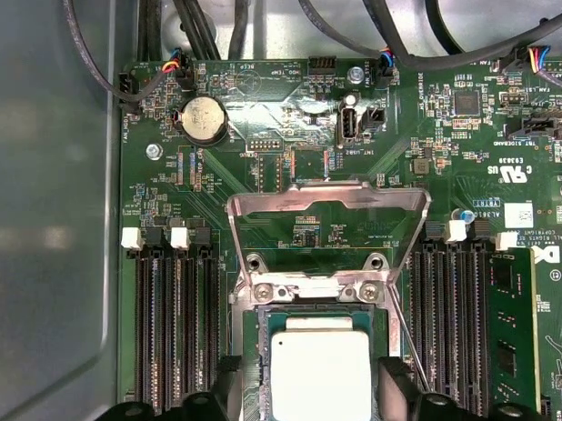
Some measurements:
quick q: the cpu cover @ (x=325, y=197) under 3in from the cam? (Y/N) N.
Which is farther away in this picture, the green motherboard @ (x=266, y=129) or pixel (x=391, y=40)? Probably the green motherboard @ (x=266, y=129).
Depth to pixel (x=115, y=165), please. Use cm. I'd estimate 16.7cm.
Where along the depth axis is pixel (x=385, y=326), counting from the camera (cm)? Estimated at 16.0cm.
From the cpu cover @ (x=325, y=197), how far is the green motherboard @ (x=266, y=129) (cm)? Around 4.2cm.
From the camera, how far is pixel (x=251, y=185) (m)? Looks like 0.167m.
